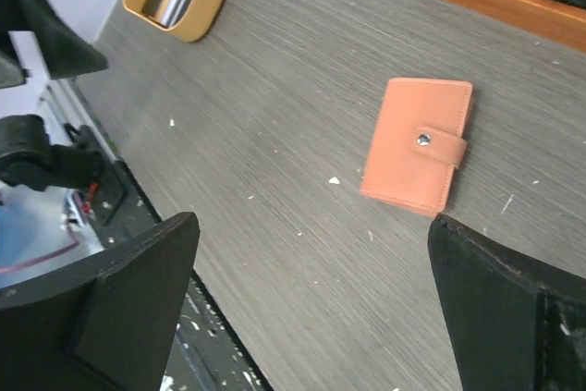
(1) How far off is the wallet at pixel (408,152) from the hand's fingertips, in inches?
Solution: 7.7 in
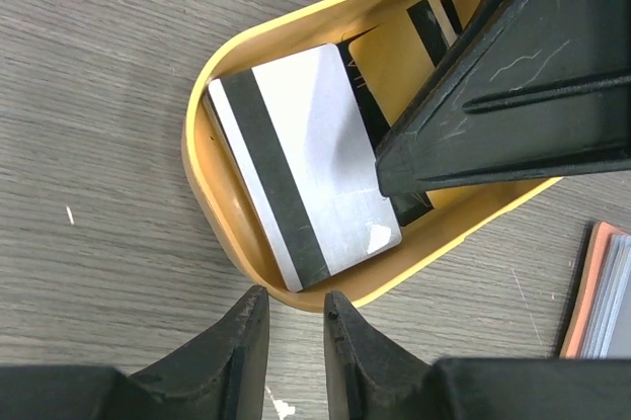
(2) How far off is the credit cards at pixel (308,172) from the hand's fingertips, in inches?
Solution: 2.0 in
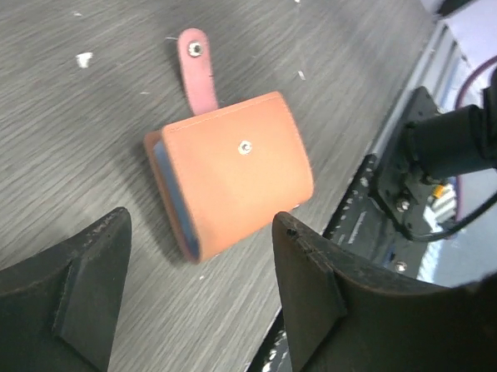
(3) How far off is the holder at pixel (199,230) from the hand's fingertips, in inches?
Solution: 1.3 in
